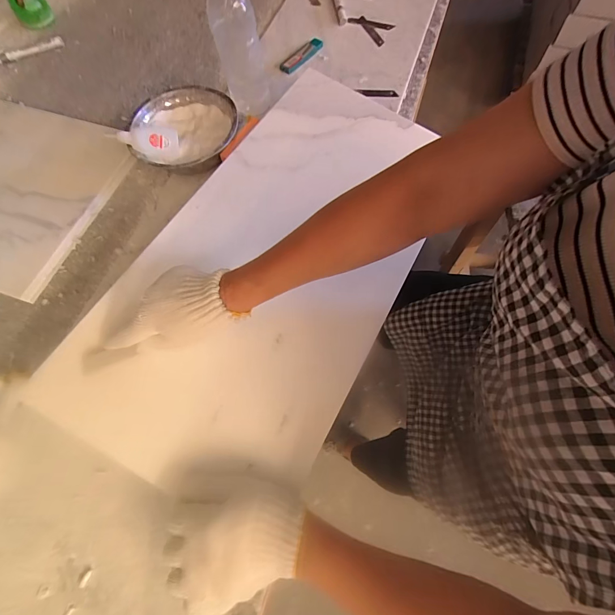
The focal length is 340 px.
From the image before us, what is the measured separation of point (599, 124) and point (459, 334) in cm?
36.5

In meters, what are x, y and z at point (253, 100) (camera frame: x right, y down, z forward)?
(-0.087, -0.339, 0.546)

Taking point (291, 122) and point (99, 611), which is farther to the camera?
point (291, 122)

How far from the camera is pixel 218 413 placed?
1.287 feet

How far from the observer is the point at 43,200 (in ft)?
1.733

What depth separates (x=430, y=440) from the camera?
52.3 cm

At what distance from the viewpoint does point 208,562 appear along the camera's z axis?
31.2cm

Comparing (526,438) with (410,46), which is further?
(410,46)

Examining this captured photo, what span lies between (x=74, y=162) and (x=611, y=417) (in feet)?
2.299

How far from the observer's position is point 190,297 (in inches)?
13.48

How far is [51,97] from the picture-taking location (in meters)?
0.626

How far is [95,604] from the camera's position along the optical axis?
35.7cm

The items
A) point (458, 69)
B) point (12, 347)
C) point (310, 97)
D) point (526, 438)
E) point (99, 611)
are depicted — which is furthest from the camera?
point (458, 69)

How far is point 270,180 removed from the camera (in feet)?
1.586

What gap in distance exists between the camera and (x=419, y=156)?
299 millimetres

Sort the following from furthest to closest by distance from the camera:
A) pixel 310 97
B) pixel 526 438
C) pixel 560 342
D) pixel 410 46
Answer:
pixel 410 46 → pixel 310 97 → pixel 526 438 → pixel 560 342

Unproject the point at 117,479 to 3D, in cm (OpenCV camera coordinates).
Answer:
(-20.4, 18.4, 39.7)

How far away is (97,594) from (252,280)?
33.6 centimetres

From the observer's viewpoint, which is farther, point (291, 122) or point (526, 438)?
point (291, 122)

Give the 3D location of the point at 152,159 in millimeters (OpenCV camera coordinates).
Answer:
(-226, -219, 506)

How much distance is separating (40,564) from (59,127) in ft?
1.992

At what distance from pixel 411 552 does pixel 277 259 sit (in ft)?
3.354

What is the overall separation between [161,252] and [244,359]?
167 mm
